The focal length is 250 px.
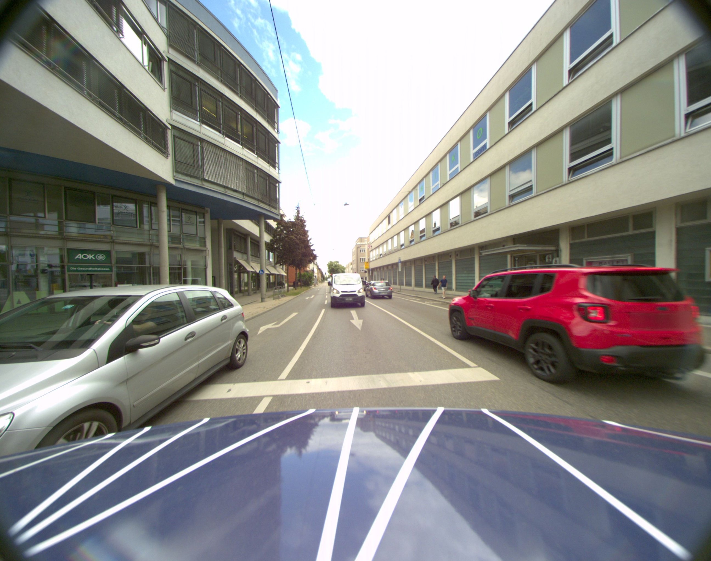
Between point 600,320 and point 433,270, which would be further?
point 433,270

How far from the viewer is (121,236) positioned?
13.9 meters

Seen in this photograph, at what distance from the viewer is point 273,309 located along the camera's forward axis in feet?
47.1

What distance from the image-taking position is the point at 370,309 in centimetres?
1382

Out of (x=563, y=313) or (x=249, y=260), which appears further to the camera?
(x=249, y=260)

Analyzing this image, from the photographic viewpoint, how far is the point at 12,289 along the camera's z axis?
11.3 m

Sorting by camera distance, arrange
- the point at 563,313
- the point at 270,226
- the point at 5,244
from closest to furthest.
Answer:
the point at 563,313 < the point at 5,244 < the point at 270,226

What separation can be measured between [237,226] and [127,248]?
10501 millimetres

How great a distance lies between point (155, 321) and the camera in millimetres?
3346

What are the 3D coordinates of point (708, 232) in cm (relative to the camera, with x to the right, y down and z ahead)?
(998, -144, 708)

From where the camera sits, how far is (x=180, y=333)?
3298mm

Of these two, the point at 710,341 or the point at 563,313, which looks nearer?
the point at 710,341

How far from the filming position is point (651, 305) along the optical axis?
8.54 ft

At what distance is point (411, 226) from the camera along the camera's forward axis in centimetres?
2973

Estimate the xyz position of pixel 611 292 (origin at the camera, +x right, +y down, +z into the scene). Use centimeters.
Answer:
(288, 11, 283)

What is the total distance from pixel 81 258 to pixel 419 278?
27387 millimetres

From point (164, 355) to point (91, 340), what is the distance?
1406 mm

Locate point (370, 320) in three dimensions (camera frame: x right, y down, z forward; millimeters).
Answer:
(542, 1516, 10205)

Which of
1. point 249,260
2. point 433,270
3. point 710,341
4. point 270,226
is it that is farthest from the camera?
point 270,226

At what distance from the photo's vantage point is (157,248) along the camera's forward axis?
15.2 meters

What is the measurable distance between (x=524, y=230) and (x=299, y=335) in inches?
470

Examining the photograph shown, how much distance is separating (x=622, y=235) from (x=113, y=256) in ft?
76.6

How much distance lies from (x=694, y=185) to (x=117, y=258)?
23.9 metres
